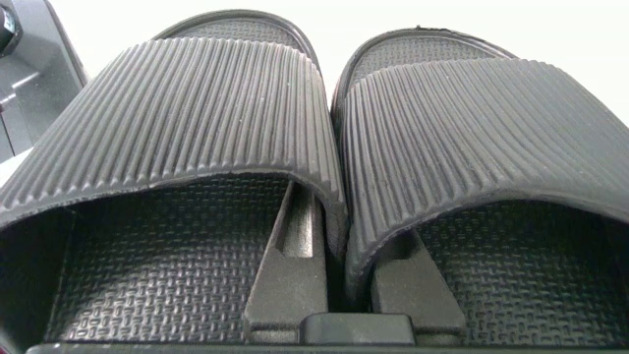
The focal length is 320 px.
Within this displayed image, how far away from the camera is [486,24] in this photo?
1.004 feet

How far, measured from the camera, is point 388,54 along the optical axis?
140mm

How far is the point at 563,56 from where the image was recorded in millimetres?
287

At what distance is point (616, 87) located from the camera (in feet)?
0.884

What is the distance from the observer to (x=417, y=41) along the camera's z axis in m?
0.146

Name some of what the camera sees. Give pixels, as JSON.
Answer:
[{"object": "black slippers", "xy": [197, 117]}]

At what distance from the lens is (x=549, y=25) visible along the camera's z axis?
299mm
